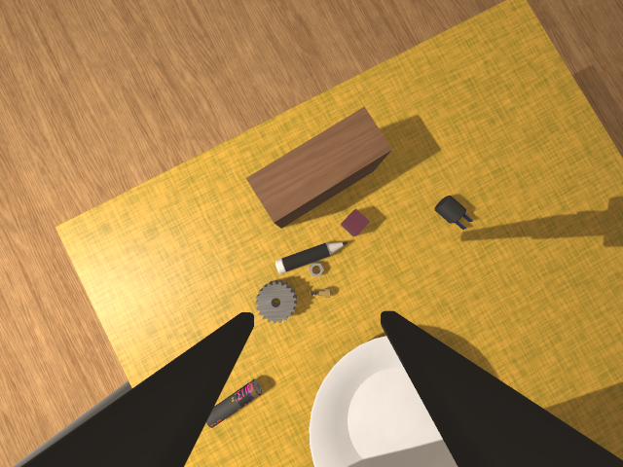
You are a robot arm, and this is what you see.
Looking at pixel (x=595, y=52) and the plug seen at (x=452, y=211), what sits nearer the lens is the plug seen at (x=452, y=211).
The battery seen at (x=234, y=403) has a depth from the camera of 0.27 metres.
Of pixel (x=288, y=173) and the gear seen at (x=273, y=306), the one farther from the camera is the gear seen at (x=273, y=306).
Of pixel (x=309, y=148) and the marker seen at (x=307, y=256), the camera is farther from the marker seen at (x=307, y=256).
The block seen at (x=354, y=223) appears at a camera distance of 0.28 metres.
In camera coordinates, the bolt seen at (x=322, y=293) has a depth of 0.29 metres.
